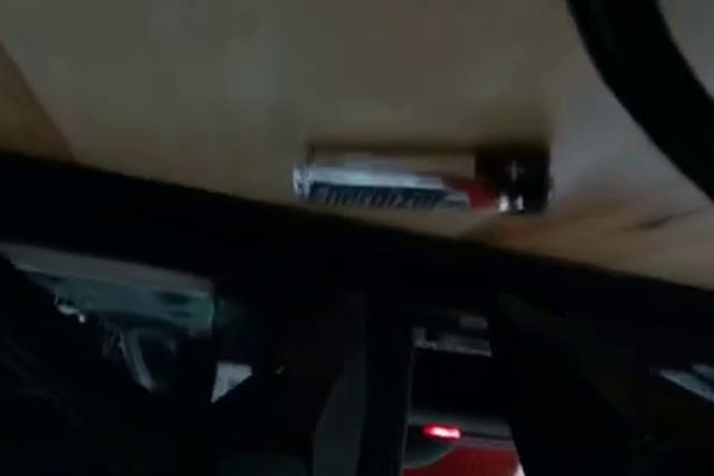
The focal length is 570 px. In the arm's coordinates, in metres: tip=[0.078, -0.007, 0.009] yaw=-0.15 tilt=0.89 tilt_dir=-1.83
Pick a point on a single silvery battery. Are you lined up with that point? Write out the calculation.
Single silvery battery: pixel (416, 181)
Going straight down, the gripper lands at: (439, 199)
Offset right in the picture ≈ -0.006 m
Offset up in the picture ≈ 0.017 m
Picture right, in the arm's axes = (cos(yaw), sin(yaw)) = (cos(-0.15), sin(-0.15)) = (0.989, -0.149)
Picture up, in the arm's axes = (-sin(yaw), cos(yaw)) = (0.149, 0.989)
Move = offset right · picture right + offset up · picture up = -0.006 · (0.989, -0.149) + 0.017 · (0.149, 0.989) = (-0.003, 0.018) m
New position = tip + move = (0.078, -0.007) + (-0.003, 0.018) = (0.075, 0.011) m
Distance to move = √((-0.003)² + 0.018²) = 0.018 m
Lined up (within 0.02 m)? 0.018 < 0.02, so yes
